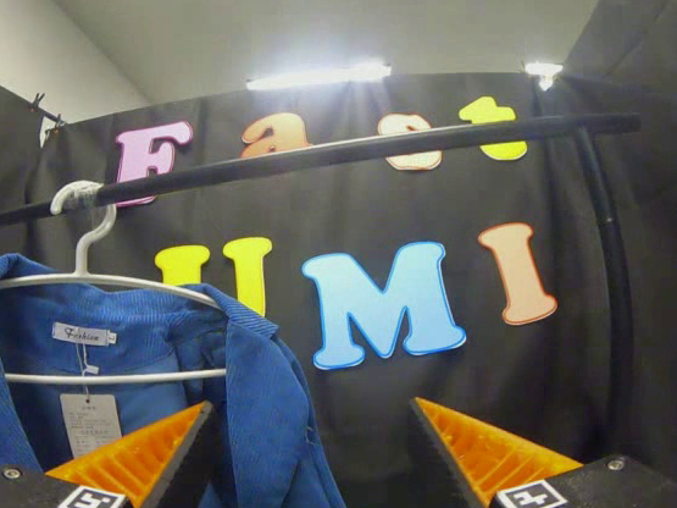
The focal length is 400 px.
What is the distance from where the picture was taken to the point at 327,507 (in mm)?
327

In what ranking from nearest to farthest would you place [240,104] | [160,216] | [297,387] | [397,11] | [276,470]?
1. [276,470]
2. [297,387]
3. [160,216]
4. [240,104]
5. [397,11]

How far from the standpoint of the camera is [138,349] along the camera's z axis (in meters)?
0.311

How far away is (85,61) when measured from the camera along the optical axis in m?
1.756

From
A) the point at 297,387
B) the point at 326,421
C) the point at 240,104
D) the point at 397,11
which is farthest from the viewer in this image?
the point at 397,11

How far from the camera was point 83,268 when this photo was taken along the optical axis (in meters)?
0.288

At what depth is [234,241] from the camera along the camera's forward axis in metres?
1.050

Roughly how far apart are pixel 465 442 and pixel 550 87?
1.381 metres

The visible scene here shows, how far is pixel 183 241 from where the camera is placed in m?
1.052

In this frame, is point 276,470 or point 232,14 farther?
point 232,14

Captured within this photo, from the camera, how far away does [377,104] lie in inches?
47.29

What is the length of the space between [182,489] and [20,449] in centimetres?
21.4

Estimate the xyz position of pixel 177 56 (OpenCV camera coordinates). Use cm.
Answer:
(-112.5, -157.3, 227.5)

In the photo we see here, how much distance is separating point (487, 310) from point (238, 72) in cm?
268.5

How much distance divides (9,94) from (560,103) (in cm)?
193.9

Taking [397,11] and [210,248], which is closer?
[210,248]

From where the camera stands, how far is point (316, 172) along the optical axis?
110.9 centimetres

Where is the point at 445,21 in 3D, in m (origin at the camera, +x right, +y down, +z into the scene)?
(0.769, -1.763, 2.153)

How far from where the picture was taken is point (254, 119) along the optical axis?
1.199m

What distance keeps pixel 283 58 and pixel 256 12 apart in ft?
1.875

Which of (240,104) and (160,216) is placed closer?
(160,216)

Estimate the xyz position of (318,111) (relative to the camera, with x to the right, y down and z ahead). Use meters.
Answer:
(-0.058, -0.522, 1.195)

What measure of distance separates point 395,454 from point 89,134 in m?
1.497
